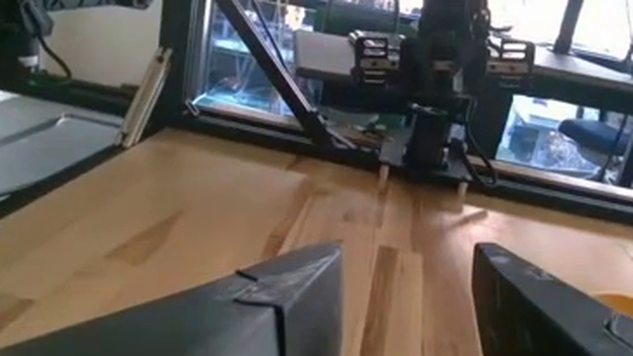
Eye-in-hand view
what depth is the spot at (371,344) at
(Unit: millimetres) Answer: 404
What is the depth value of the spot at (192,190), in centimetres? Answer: 60.6
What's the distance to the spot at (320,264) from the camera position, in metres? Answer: 0.094
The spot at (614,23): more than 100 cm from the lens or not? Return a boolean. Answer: True
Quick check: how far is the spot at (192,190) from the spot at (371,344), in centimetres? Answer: 28.4
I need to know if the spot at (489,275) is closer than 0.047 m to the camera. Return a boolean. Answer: False
